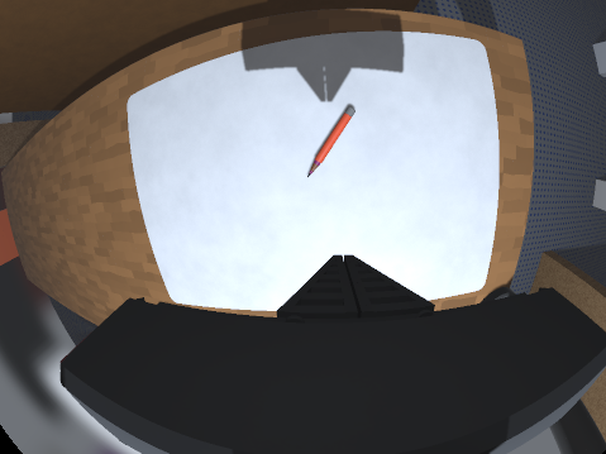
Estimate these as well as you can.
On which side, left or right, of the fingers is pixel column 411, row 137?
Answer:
Pretty sure it's right.
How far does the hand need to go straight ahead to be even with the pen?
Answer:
Approximately 0.157 meters.
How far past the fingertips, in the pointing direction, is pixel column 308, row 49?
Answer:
Something like 0.167 meters.
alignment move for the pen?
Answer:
Move 0.000 meters to the left and 0.068 meters up to align with the pen.
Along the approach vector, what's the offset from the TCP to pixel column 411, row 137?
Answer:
0.161 meters or so.
